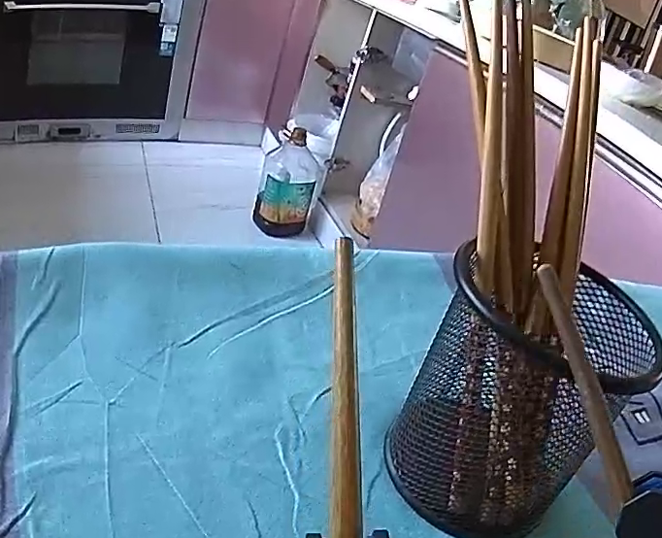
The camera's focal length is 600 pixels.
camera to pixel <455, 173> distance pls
Somewhere near 121.9cm.
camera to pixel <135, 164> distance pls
Somewhere near 209.1cm.
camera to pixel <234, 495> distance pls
Somewhere near 20.9cm.
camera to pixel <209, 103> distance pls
Somewhere near 229.0cm.
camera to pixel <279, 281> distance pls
Somewhere near 32.7cm.
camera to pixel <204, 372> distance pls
Somewhere near 25.9cm.
